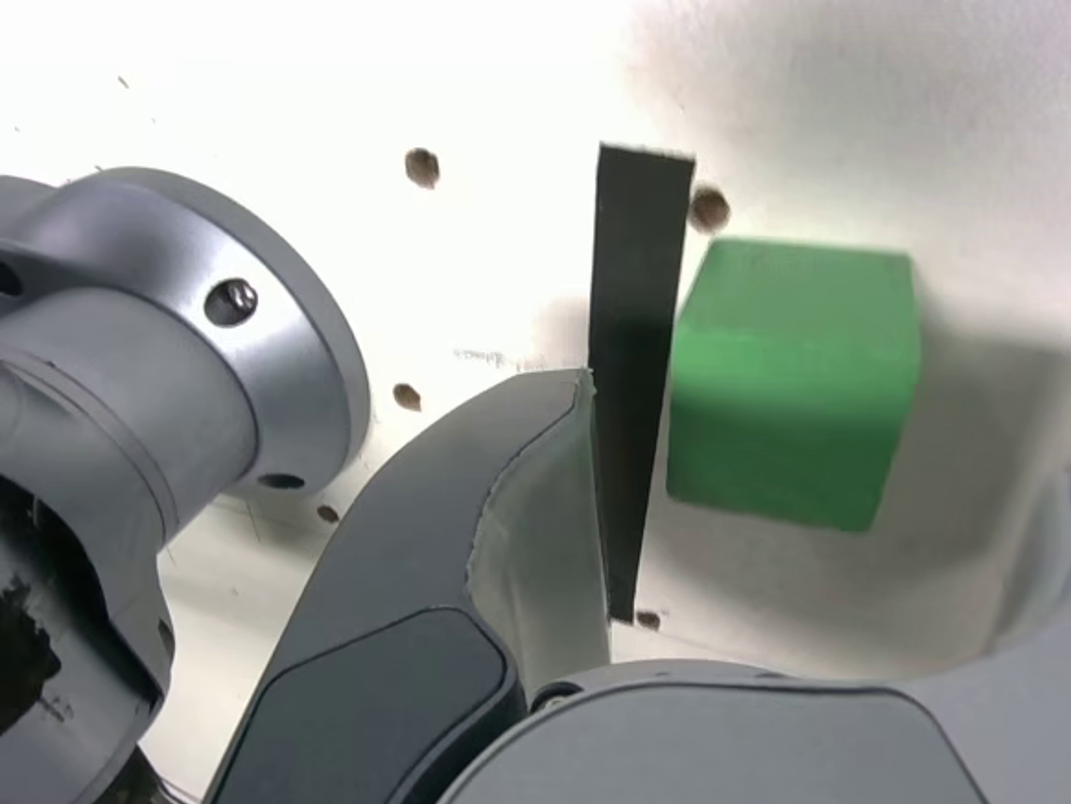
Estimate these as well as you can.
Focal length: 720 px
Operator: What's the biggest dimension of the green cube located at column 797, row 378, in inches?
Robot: around 2.1 in
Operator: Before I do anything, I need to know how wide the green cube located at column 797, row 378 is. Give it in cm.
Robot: It measures about 3.9 cm.
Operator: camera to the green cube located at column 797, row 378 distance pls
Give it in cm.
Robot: It's about 11.6 cm away.
